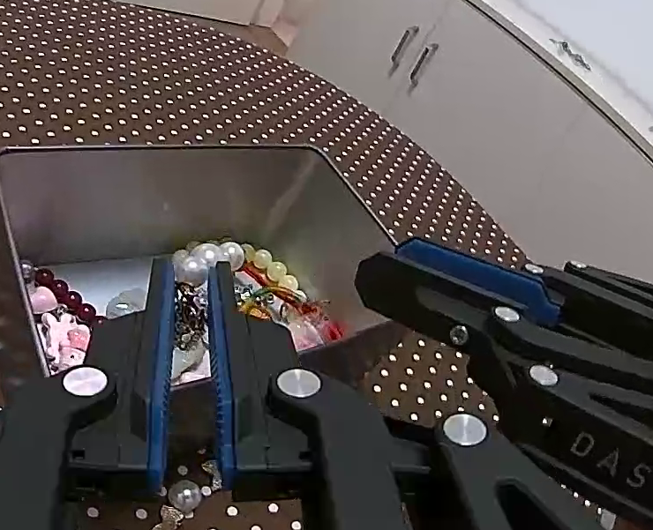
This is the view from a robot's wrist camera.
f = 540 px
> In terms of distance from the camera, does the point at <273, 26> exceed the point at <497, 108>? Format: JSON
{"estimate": true}
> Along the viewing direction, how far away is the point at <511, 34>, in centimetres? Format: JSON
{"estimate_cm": 93.2}
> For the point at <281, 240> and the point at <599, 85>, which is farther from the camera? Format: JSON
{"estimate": "point at <599, 85>"}
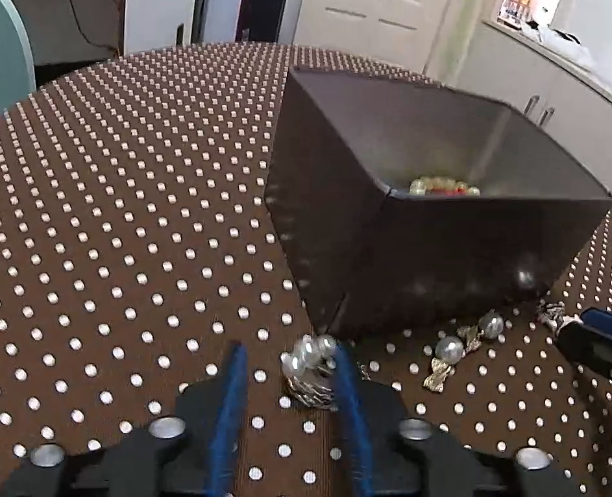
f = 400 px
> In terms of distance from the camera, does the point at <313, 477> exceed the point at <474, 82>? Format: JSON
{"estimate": false}
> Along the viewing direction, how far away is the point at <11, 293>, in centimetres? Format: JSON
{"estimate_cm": 12.3}
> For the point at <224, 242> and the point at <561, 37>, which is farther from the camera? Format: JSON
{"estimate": "point at <561, 37>"}
